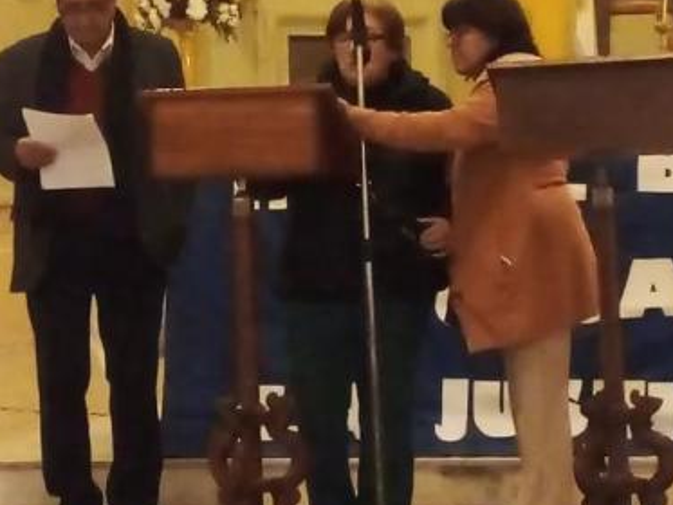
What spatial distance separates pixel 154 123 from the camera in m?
4.71

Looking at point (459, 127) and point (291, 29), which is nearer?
point (459, 127)

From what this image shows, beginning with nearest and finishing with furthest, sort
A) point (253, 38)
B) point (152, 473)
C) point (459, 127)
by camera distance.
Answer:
point (459, 127) → point (152, 473) → point (253, 38)

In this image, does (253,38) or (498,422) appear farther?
(253,38)

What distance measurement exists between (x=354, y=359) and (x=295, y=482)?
398mm

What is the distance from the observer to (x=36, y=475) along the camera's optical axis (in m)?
6.12

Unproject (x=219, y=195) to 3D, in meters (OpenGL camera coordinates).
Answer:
(-0.37, 0.18, -6.18)

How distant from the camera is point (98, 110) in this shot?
5326 mm

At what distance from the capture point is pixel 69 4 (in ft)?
17.1

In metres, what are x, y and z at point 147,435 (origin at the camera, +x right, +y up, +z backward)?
(-0.53, -0.51, -5.43)

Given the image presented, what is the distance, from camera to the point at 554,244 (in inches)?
189

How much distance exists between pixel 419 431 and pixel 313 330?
120cm

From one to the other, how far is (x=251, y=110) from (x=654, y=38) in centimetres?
883

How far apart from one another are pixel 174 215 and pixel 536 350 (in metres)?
1.09

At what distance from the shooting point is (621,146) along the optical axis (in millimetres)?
4470

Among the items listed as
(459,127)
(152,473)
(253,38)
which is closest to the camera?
(459,127)

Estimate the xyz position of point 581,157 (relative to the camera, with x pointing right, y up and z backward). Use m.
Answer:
(0.58, 0.22, -4.54)

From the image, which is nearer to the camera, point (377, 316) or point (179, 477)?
point (377, 316)

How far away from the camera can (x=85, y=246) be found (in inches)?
209

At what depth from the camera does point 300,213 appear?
16.3 feet

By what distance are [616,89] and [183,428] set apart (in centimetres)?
225

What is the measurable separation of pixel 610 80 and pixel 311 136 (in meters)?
0.72

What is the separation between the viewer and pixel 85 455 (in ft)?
17.9
